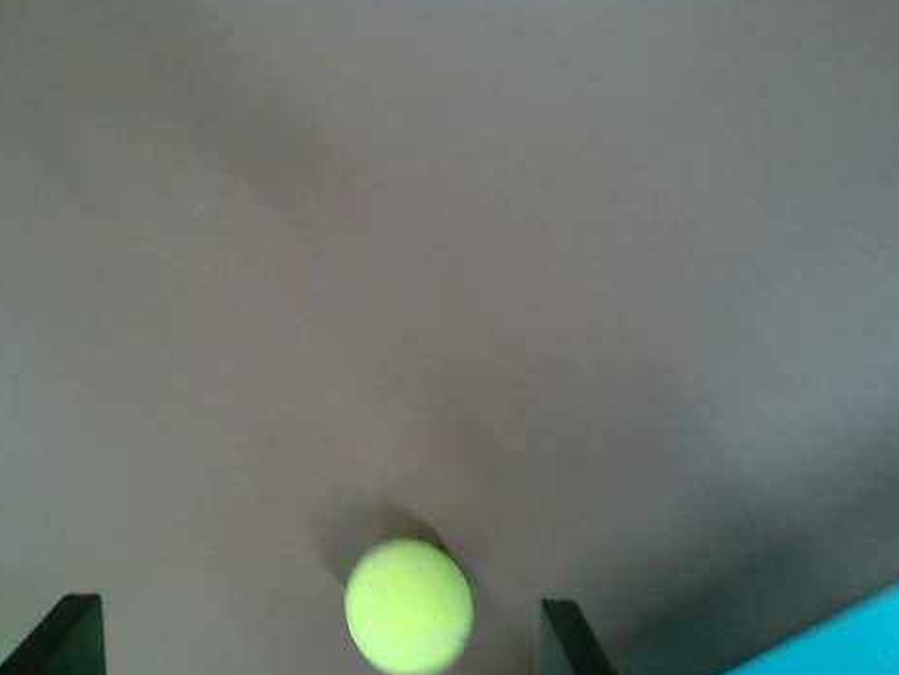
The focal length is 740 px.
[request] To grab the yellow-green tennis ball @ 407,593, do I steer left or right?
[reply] Right.
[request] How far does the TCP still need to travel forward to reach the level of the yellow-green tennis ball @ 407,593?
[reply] Approx. 201 millimeters.
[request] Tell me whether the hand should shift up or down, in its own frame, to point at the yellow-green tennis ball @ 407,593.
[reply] Down.
